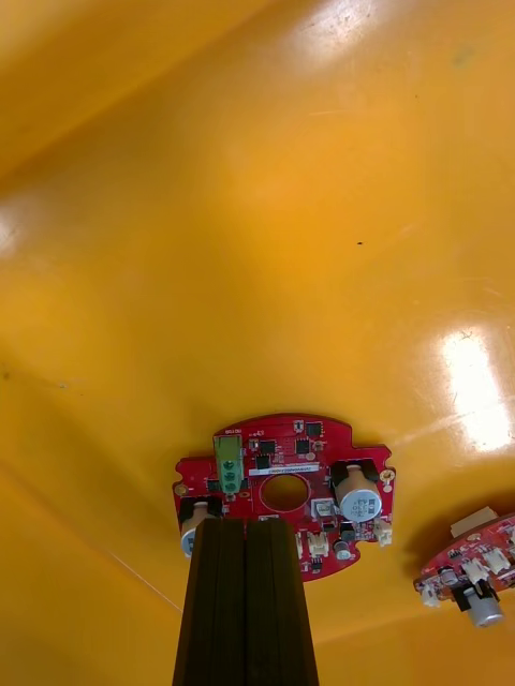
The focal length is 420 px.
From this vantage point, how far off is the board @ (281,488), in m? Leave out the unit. 0.174
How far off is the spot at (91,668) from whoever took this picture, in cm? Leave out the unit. 17.7
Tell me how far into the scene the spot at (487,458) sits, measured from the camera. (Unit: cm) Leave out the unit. 17.8
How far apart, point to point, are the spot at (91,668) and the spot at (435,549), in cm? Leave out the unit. 16.8
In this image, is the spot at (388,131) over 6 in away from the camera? No
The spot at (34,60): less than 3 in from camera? No
